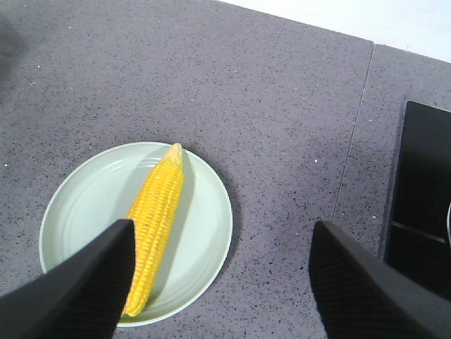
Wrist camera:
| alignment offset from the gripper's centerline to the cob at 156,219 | 6.6 cm left; 10.7 cm down |
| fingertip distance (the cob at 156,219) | 23.2 cm |
